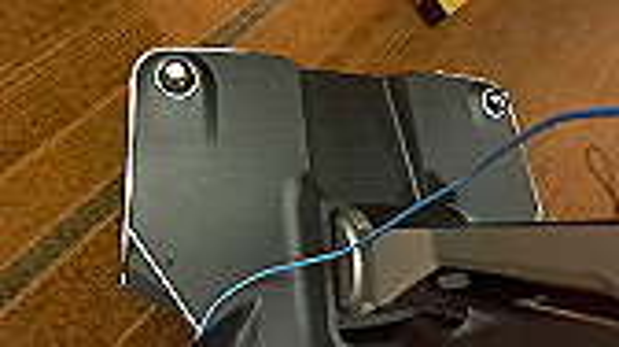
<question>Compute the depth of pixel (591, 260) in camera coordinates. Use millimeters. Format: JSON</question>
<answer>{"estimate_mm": 199}</answer>
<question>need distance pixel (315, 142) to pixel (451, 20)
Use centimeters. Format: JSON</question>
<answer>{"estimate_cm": 76.3}</answer>
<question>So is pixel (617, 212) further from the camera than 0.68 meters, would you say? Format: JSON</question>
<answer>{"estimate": true}</answer>
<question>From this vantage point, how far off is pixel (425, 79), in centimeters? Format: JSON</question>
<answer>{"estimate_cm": 56.3}</answer>
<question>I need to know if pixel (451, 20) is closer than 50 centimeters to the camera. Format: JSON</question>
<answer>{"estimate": false}</answer>
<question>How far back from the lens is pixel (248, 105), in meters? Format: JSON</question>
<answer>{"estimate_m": 0.448}</answer>
